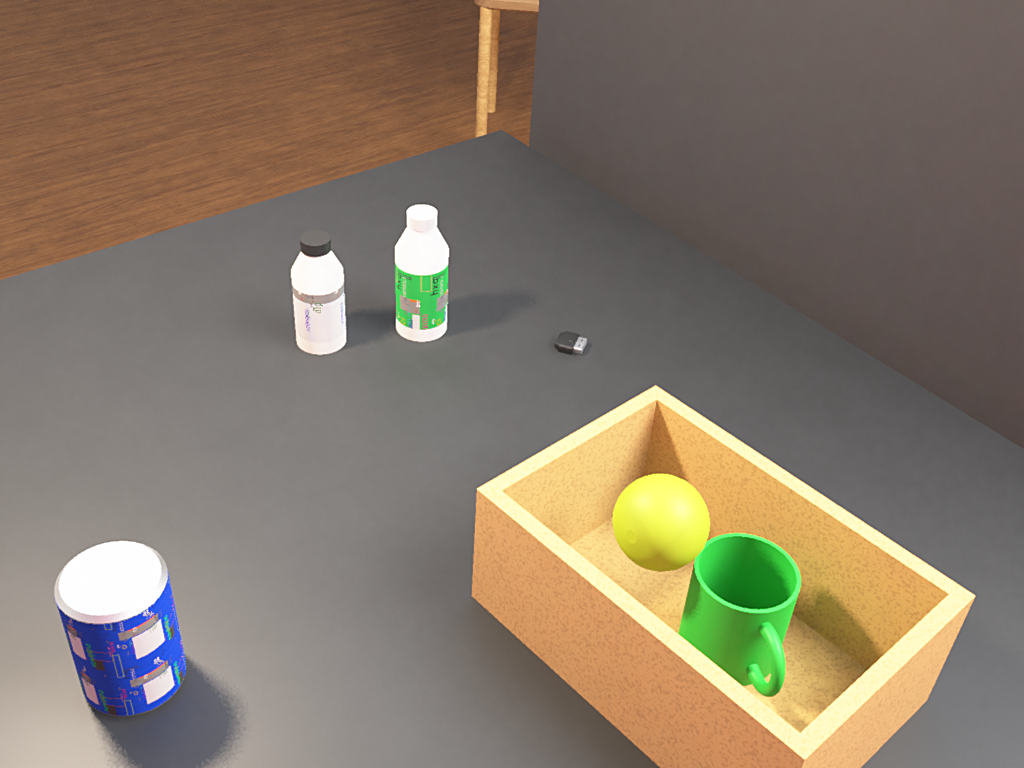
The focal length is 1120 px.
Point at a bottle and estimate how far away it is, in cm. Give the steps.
Pixel: (421, 277)
Edges: (421, 205), (421, 340)
Apparent size = 340 - 205 = 135 px
Real size ≈ 14.5 cm
Distance from the camera = focal length × real size / apparent size = 1120 × 14.5 / 135 = 120.3 cm
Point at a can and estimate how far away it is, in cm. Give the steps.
Pixel: (121, 627)
Edges: (99, 545), (148, 710)
Apparent size = √((148 - 99)² + (710 - 545)²) = 172 px
Real size ≈ 12.5 cm
Distance from the camera = focal length × real size / apparent size = 1120 × 12.5 / 172 = 81.4 cm
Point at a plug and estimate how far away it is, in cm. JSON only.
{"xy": [570, 343], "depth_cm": 117.6}
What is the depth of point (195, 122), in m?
3.015
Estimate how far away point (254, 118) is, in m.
3.054
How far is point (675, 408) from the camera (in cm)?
92.6
